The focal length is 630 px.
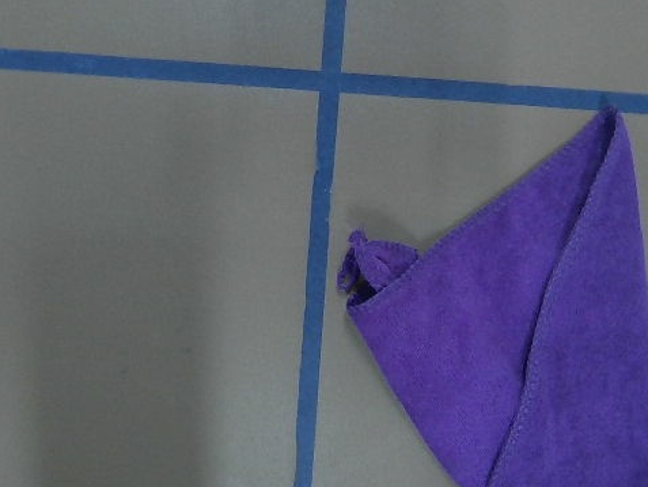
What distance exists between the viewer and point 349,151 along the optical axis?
0.31 m

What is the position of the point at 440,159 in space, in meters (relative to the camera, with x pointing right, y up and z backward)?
(0.057, 0.041, -0.311)

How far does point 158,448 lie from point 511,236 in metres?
0.20

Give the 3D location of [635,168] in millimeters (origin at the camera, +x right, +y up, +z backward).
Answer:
(150, 36, -307)

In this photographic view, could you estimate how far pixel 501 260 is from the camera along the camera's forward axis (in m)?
0.31

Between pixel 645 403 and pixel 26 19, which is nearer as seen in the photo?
pixel 26 19

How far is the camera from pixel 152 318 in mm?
305

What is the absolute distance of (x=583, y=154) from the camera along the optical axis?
31.2cm

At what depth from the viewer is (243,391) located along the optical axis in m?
0.31

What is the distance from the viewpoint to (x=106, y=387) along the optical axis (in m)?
0.30

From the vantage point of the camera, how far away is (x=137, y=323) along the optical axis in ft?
1.00

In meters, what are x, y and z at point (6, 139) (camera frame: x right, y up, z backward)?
(-0.153, 0.050, -0.298)

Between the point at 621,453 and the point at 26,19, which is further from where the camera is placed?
the point at 621,453

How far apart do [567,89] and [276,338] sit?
0.617 ft

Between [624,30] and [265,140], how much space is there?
18.4 cm

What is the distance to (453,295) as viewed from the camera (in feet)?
1.00

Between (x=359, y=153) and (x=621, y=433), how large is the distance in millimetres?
192

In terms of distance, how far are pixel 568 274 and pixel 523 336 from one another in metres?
0.04

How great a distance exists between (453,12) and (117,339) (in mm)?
228

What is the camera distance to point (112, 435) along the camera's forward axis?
0.31 m
